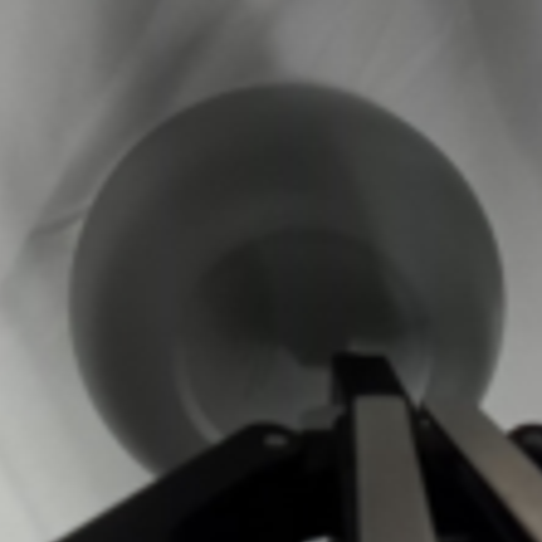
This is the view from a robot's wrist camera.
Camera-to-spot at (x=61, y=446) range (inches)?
10.0

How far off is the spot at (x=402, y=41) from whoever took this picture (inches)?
9.1

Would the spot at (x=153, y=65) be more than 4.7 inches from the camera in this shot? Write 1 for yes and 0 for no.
1

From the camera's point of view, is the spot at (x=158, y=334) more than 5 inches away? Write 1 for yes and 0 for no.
1

